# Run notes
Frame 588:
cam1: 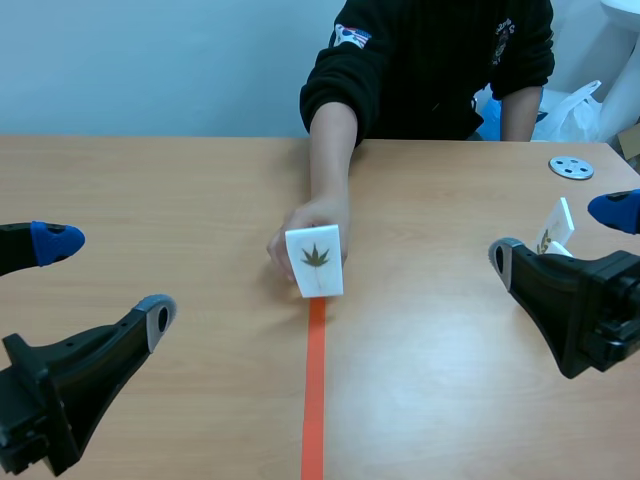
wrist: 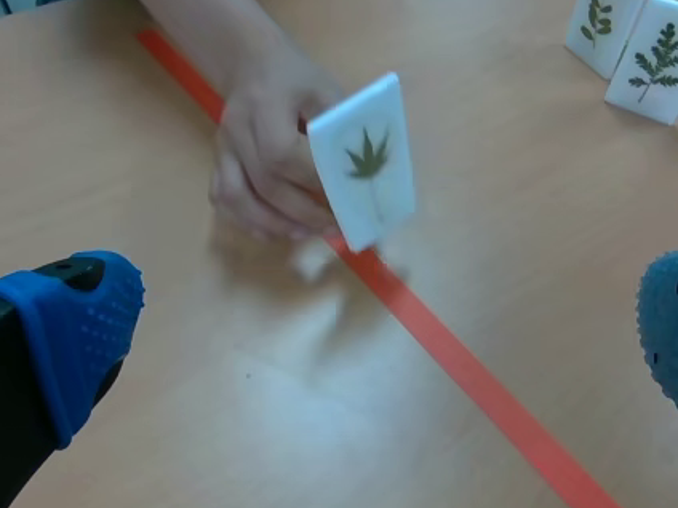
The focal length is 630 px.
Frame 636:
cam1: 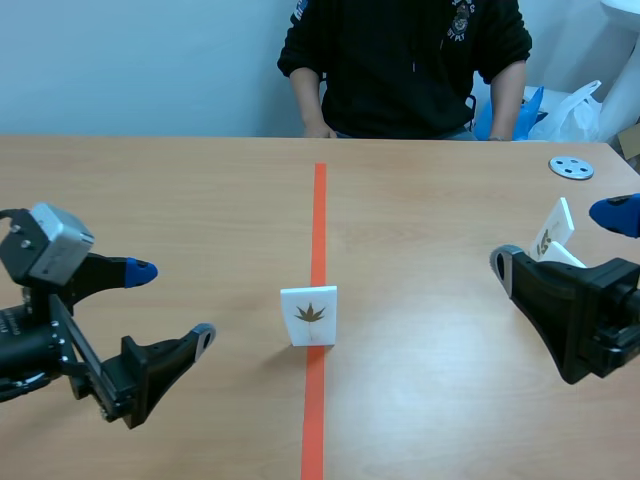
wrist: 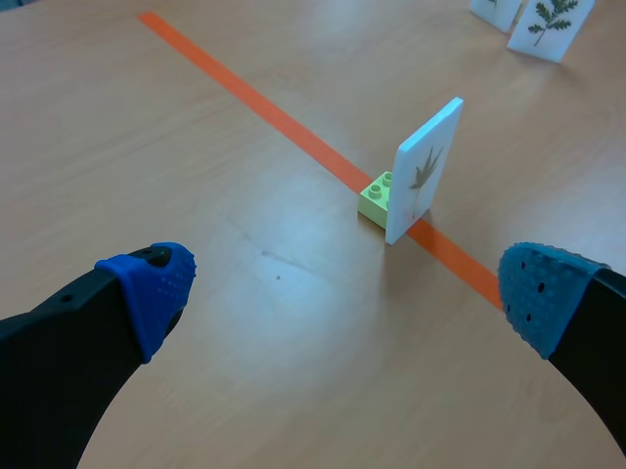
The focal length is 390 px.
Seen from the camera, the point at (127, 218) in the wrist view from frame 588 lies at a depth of 417mm.
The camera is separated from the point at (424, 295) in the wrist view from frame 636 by 250mm.
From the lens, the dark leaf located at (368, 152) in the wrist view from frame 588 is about 327mm away.
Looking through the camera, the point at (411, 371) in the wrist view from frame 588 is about 350mm away.
